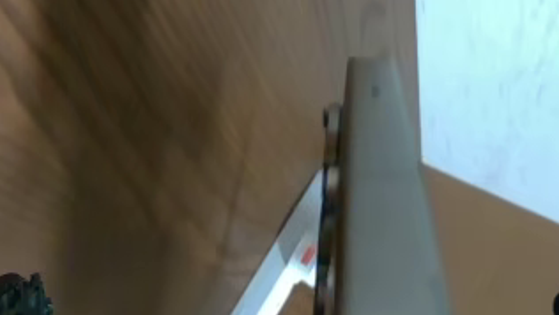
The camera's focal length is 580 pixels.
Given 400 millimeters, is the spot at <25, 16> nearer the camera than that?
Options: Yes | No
Yes
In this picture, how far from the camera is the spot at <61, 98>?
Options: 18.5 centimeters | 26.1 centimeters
26.1 centimeters
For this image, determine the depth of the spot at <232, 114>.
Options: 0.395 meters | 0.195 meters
0.395 meters
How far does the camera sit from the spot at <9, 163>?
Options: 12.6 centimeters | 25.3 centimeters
25.3 centimeters
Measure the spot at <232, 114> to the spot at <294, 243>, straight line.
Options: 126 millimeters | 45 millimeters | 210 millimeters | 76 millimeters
210 millimeters
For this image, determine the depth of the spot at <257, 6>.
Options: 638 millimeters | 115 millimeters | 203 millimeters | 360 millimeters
360 millimeters
